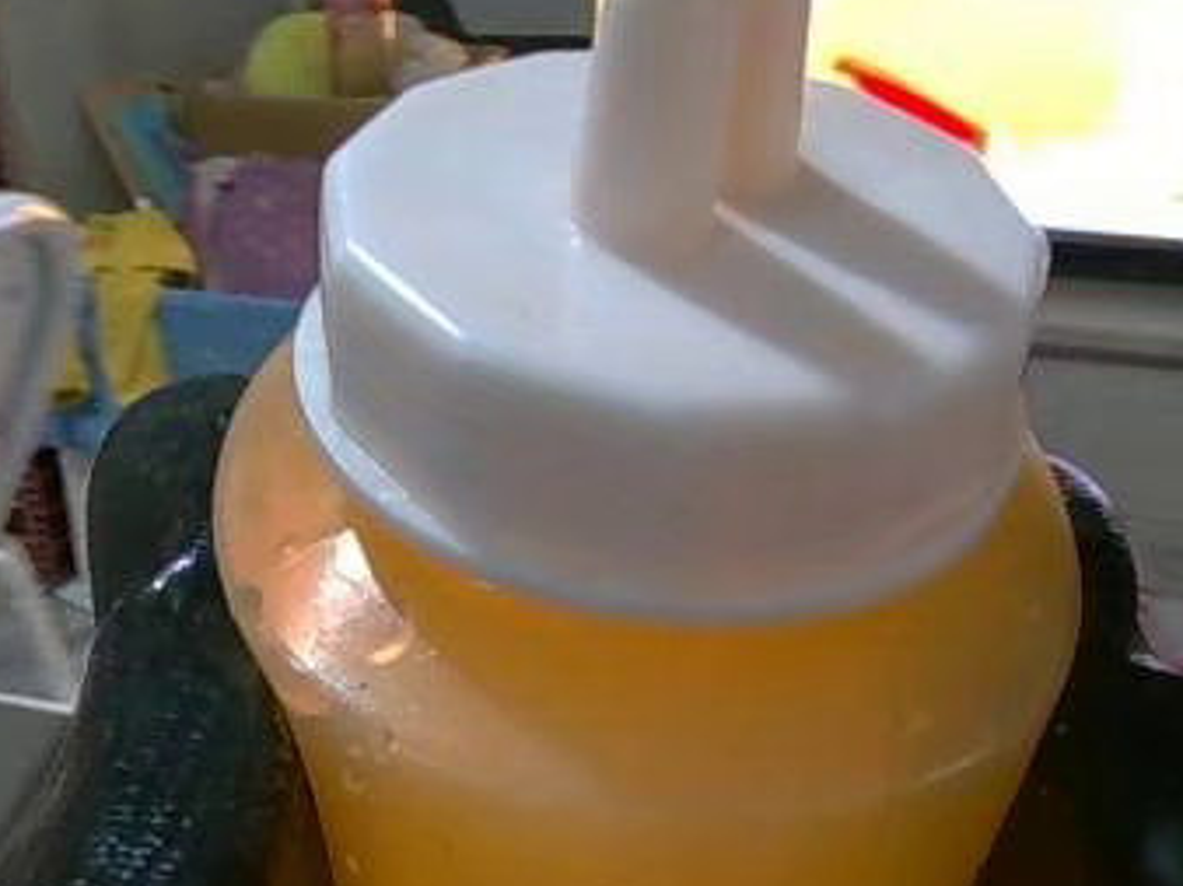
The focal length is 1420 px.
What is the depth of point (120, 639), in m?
0.069
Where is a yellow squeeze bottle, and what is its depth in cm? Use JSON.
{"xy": [649, 569], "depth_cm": 5.7}
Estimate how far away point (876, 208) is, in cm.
6.4
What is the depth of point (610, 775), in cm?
6.0
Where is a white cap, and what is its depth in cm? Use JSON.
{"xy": [666, 323], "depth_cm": 5.7}
